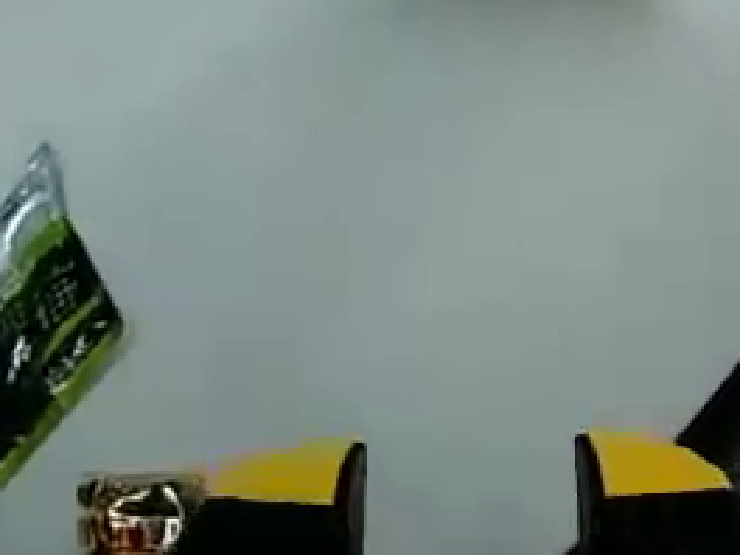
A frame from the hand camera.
Does the camera see the point at (564,130) at a greater distance than the point at (469,12)?
Answer: no
Does the camera see the point at (290,334) at a greater distance than the point at (643,391)?
Answer: yes
How distant is the point at (660,172) from the point at (519,222)? [m]
Answer: 0.050 metres
